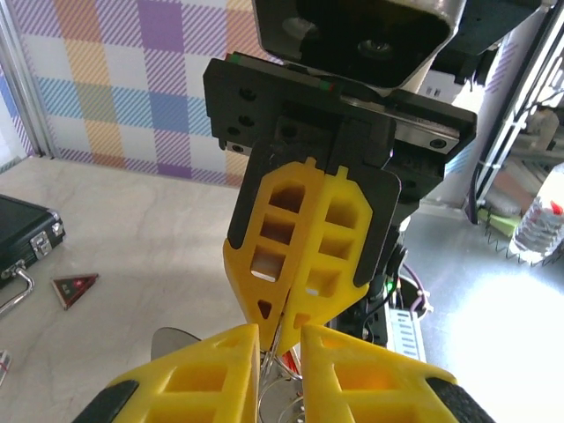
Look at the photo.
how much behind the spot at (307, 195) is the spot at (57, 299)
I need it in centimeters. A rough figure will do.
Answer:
38 centimeters.
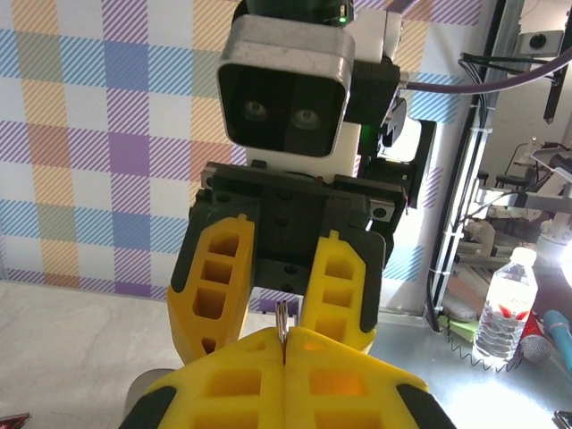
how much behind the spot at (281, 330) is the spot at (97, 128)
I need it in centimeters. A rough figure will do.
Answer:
65 centimeters.
